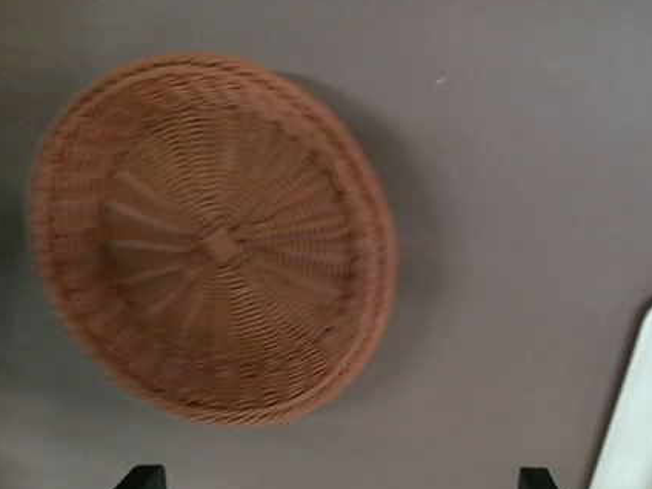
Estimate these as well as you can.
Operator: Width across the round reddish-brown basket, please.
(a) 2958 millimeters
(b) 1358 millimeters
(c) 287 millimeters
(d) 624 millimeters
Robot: c
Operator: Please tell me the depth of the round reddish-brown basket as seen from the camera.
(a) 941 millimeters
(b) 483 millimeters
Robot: b
